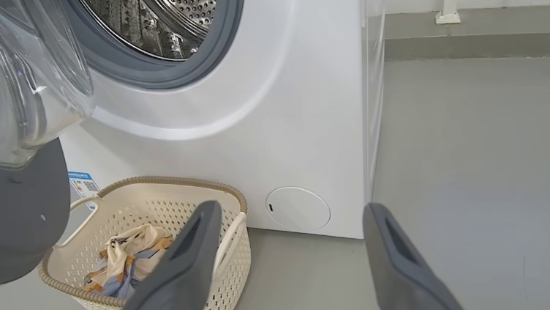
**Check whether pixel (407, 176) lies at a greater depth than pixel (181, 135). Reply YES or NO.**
YES.

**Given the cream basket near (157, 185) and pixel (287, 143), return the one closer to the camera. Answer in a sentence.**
Between pixel (287, 143) and the cream basket near (157, 185), the nearer to the camera turns out to be pixel (287, 143).

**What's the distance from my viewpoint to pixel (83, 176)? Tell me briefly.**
The depth at pixel (83, 176) is 0.690 m.

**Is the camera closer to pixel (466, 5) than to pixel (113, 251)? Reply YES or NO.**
NO.

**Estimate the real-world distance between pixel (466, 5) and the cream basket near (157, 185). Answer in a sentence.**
The distance from pixel (466, 5) to the cream basket near (157, 185) is 1.071 m.

